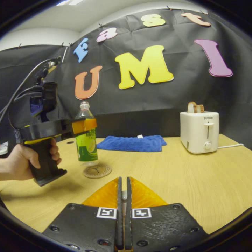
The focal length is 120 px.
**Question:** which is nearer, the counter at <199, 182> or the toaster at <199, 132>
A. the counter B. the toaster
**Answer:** A.

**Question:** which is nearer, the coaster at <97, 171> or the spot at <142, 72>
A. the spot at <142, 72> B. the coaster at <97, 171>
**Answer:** B.

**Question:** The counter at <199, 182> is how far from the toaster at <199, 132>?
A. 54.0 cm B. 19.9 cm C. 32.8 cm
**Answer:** B.

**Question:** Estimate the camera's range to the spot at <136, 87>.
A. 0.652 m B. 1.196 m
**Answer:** A.

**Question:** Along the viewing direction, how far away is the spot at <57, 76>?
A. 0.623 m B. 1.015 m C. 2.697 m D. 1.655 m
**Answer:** B.

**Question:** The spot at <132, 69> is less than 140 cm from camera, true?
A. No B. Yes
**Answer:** B.

